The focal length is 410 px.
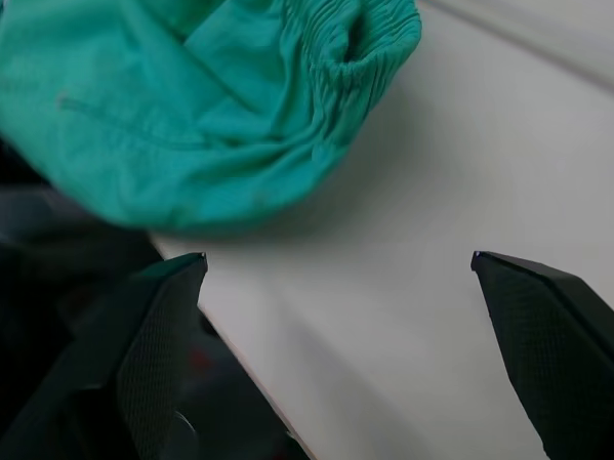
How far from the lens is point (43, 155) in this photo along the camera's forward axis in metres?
0.17

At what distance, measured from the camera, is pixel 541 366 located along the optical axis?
0.08 meters

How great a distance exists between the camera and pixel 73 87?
0.537 feet

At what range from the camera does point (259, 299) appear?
0.15m

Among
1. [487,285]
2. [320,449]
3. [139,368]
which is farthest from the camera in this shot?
[320,449]

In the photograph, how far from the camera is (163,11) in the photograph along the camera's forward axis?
0.17 meters

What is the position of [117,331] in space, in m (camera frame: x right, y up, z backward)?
(-0.031, -0.016, -0.065)

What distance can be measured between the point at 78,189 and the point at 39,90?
0.06 m

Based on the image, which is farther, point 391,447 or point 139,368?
point 391,447

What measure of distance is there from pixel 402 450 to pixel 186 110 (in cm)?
14.1

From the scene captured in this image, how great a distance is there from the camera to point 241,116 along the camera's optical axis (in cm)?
15.5

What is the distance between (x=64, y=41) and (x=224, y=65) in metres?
0.08

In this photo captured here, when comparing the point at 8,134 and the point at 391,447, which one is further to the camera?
the point at 8,134

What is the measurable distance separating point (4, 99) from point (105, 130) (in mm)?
67

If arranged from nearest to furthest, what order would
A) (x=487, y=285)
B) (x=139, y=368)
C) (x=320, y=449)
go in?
1. (x=139, y=368)
2. (x=487, y=285)
3. (x=320, y=449)

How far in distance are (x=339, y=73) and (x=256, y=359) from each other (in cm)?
10.2

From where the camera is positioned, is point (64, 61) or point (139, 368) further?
point (64, 61)

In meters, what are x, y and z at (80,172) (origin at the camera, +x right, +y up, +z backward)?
(-0.088, 0.022, -0.155)

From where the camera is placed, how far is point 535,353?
7.9 cm

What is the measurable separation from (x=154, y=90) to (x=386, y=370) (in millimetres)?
137

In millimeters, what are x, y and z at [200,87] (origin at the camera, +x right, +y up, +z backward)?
(-42, 57, -160)

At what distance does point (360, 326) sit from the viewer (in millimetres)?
142

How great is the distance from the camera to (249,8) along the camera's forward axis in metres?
0.15
